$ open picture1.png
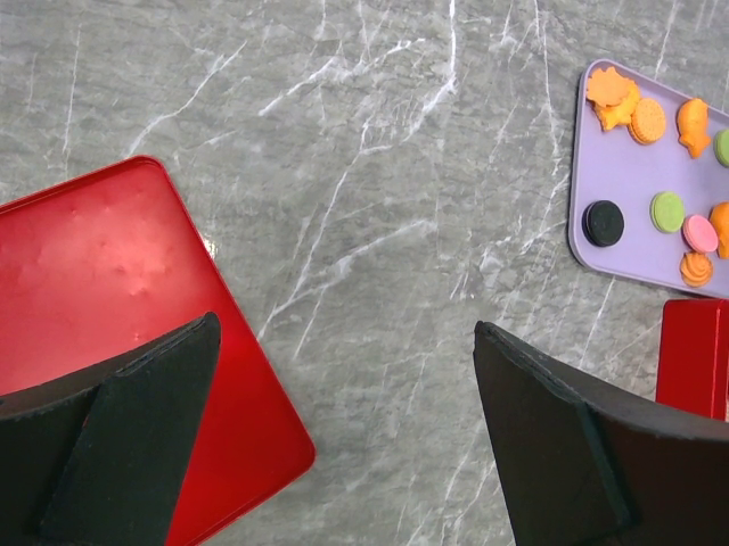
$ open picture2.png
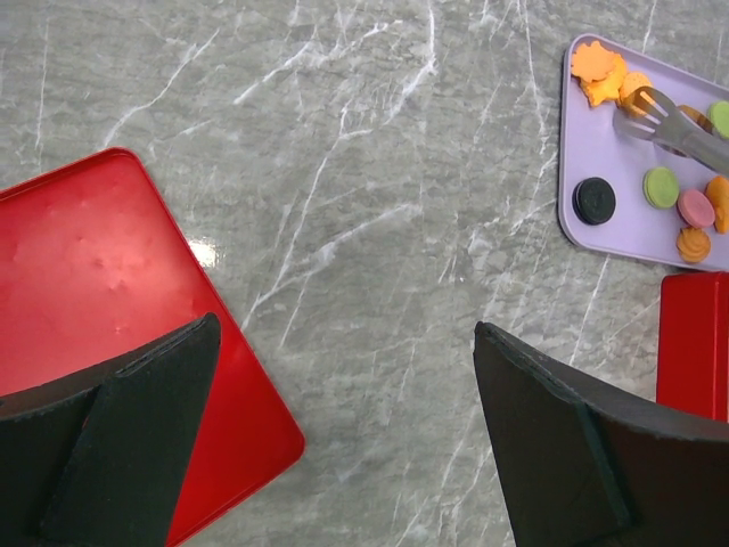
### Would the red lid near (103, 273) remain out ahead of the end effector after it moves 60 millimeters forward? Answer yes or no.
yes

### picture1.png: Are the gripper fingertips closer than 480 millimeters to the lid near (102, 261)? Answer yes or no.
yes

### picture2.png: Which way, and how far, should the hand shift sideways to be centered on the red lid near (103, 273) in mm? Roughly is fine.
left: 166

